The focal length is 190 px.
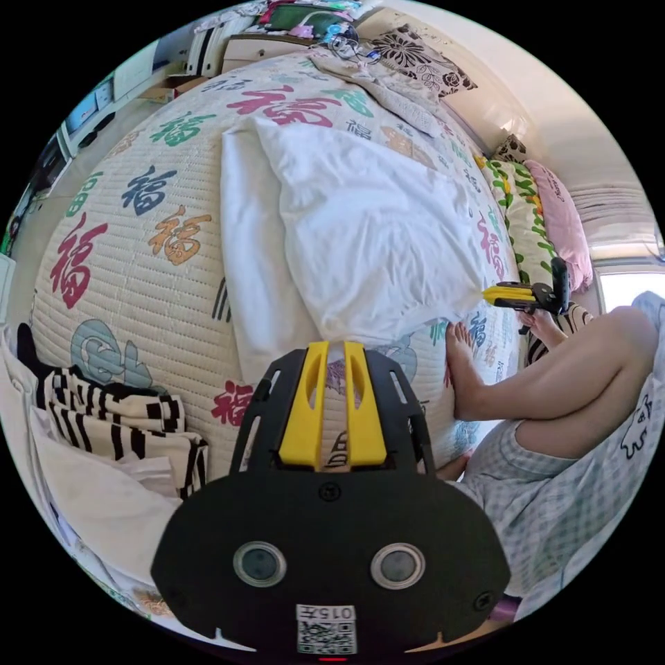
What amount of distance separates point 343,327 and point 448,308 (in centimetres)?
23.4

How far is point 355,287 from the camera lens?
241mm

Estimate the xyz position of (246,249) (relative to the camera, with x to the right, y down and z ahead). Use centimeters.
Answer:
(-9.5, -9.5, 18.3)

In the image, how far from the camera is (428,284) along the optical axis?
30.3cm

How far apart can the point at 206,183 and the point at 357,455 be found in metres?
0.299

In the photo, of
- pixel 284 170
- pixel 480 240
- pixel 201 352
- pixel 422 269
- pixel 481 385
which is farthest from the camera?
pixel 480 240

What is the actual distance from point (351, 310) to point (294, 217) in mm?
137

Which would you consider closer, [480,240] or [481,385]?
[481,385]

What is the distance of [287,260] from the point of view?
0.205 metres

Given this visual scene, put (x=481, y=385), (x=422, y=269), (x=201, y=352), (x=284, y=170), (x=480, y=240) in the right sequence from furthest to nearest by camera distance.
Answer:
(x=480, y=240) > (x=481, y=385) > (x=422, y=269) > (x=284, y=170) > (x=201, y=352)

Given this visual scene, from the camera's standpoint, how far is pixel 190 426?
16.4 cm

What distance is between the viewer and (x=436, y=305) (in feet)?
1.025

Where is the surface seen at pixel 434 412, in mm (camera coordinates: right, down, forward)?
(203, 151, 348)

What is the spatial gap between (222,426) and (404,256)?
337 millimetres

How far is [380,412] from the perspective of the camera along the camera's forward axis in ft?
0.248

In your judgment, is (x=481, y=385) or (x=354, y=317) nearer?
(x=354, y=317)

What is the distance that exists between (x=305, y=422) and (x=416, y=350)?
27.4 cm

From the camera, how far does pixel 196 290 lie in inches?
6.47

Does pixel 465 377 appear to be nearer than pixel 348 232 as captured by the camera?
No

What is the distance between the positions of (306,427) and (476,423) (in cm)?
59.5

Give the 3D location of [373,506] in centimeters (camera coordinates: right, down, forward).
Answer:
(1.1, 4.7, 4.1)

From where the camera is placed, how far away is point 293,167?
0.678 feet

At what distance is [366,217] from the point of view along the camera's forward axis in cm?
25.1
